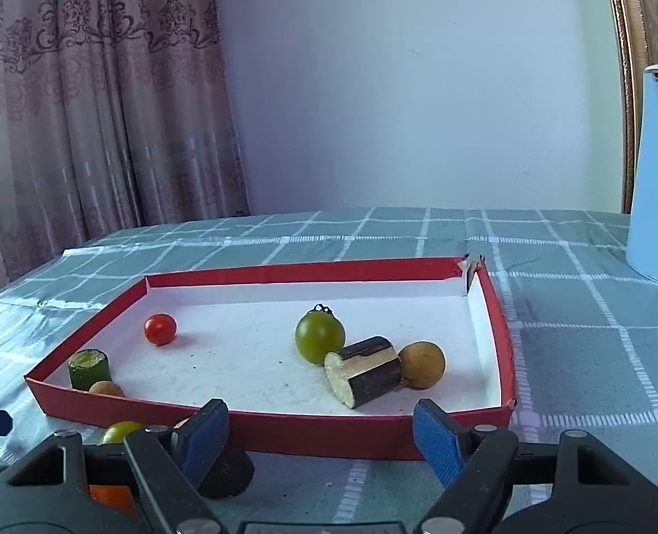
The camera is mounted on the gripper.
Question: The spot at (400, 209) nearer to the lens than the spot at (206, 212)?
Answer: Yep.

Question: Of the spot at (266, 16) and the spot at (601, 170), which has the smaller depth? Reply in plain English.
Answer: That's the spot at (601, 170).

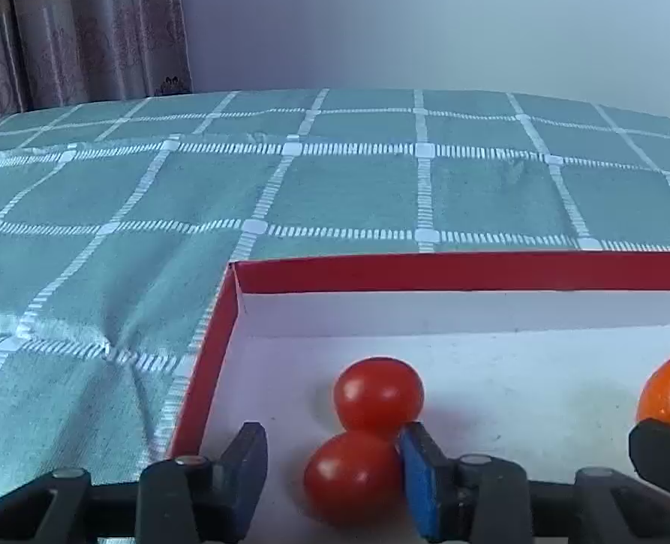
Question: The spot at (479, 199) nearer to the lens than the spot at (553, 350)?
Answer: Nope.

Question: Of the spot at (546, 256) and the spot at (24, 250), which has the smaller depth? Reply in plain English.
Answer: That's the spot at (546, 256).

